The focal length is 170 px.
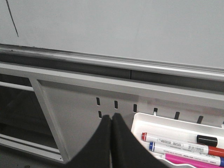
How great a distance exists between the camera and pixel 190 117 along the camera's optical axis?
0.322m

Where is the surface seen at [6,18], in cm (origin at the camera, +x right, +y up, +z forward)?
(-17.9, 11.1, 29.3)

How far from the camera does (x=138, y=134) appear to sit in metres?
0.330

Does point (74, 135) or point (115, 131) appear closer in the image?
point (115, 131)

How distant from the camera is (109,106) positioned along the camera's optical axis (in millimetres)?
367

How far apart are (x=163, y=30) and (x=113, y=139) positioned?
0.598 ft

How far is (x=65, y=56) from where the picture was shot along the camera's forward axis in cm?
30.3

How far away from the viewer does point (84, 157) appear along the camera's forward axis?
6.9 cm

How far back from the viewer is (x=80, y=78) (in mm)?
324

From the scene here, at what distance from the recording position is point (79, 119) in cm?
42.8

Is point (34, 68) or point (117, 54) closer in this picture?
point (117, 54)

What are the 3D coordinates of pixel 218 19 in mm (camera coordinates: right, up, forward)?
(125, 76, 202)

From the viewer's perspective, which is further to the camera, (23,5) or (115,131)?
(23,5)

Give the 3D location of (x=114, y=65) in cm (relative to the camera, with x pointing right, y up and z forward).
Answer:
(0.3, 3.0, 28.4)

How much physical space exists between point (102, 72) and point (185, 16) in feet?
0.524

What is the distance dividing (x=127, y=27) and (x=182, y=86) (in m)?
0.133

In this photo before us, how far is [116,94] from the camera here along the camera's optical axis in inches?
13.30

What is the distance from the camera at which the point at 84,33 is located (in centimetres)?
26.7

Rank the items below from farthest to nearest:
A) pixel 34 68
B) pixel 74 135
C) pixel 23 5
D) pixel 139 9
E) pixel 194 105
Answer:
pixel 74 135 → pixel 34 68 → pixel 194 105 → pixel 23 5 → pixel 139 9

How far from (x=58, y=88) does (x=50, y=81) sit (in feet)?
0.080

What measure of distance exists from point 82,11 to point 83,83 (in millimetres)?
133

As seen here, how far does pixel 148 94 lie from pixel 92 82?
0.336 feet

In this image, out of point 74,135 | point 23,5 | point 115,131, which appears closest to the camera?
point 115,131
